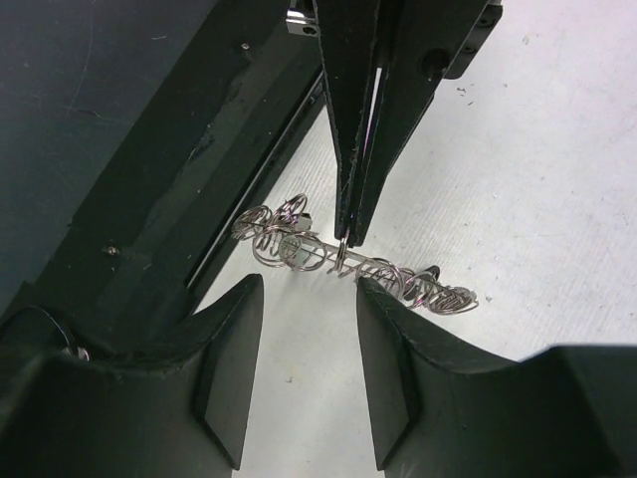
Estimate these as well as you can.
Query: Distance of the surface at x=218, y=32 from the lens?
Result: 40.5cm
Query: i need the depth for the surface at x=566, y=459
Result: 3.4cm
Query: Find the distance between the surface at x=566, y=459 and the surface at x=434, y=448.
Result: 3.6cm
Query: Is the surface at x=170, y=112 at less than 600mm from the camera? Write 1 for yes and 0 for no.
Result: 1
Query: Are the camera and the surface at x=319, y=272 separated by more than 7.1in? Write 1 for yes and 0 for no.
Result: 1
